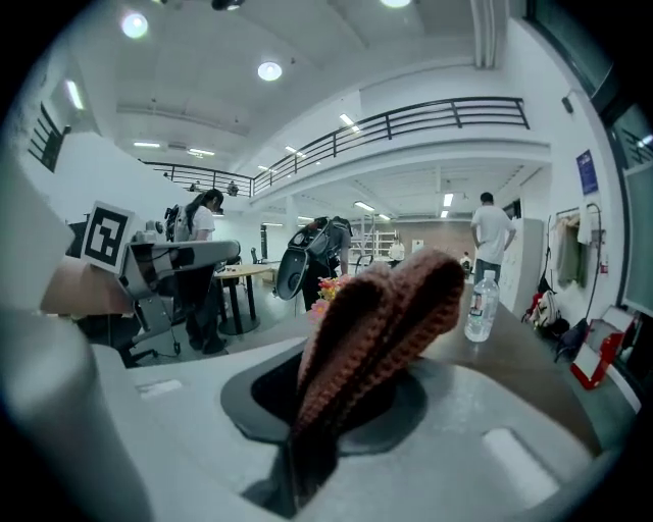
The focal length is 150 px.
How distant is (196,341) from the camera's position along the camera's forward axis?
1205 millimetres
